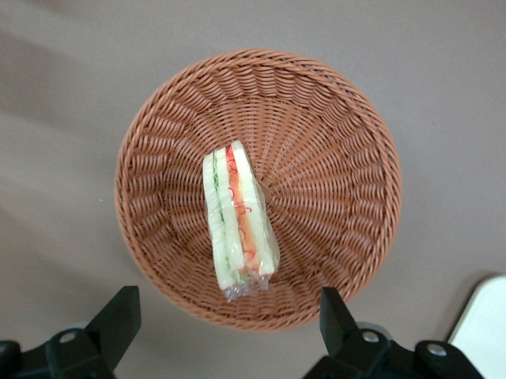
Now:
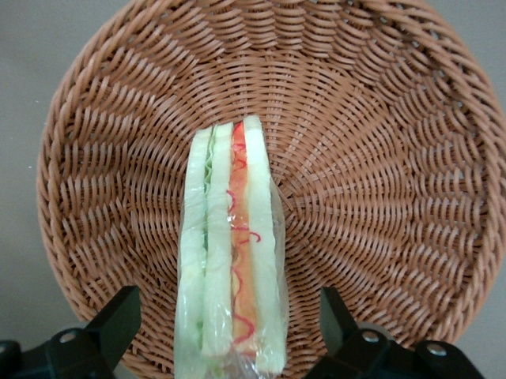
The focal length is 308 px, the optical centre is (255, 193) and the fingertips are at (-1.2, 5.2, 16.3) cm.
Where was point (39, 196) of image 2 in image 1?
[119, 213]
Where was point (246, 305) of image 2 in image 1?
[249, 243]
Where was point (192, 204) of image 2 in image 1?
[210, 199]
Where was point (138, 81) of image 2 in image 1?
[164, 133]
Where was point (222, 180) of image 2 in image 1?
[225, 182]
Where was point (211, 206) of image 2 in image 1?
[221, 198]
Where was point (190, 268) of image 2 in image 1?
[216, 232]
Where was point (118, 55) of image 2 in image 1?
[151, 122]
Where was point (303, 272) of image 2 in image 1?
[289, 233]
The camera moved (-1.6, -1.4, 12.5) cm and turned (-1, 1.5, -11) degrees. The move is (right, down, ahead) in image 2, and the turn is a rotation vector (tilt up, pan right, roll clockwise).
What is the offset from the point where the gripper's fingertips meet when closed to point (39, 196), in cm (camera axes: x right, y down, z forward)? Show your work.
Match in image 1: (119, 213)
Lens distortion: small
Corrected for the turn = (119, 213) rotated by (1, -1.5, 11) degrees = (109, 180)
Disparity in x = 109 - 39 = 70 px
Pixels from centre = 109 - 255 = -146 px
Depth = (focal length * move right - pixels from centre * move ahead) / disparity = (308 * (-1.6) - (-146) * 12.5) / 70 = (-492.8 - (-1825)) / 70 = 1332.2 / 70 = 19.0 cm
Right of the camera = (x - centre x) * depth / focal length = (39 - 255) * 19.0 / 308 = -13.3 cm
Down from the camera = (y - centre y) * depth / focal length = (196 - 193) * 19.0 / 308 = 0.2 cm
From the fingertips = (right, down, depth) - fingertips = (-13.3, 0.2, 19.0) - (-1.2, 5.2, 16.3) = (-12.1, -5.0, 2.7) cm
Between the fingers? no
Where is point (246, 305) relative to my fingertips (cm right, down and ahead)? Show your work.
Match in image 1: (249, 243)
Lens distortion: small
Corrected for the turn = (249, 243) rotated by (1, -1.5, 11) degrees = (232, 235)
Disparity in y = 235 - 305 = -70 px
Pixels from centre = 235 - 193 = 42 px
Depth = (focal length * move down - pixels from centre * move ahead) / disparity = (308 * (-1.4) - 42 * 12.5) / (-70) = (-431.2 - 525) / (-70) = -956.2 / (-70) = 13.7 cm
Right of the camera = (x - centre x) * depth / focal length = (246 - 255) * 13.7 / 308 = -0.4 cm
Down from the camera = (y - centre y) * depth / focal length = (305 - 193) * 13.7 / 308 = 5.0 cm
From the fingertips = (right, down, depth) - fingertips = (-0.4, 5.0, 13.7) - (-1.2, 5.2, 16.3) = (0.8, -0.2, -2.6) cm
Between the fingers? maybe
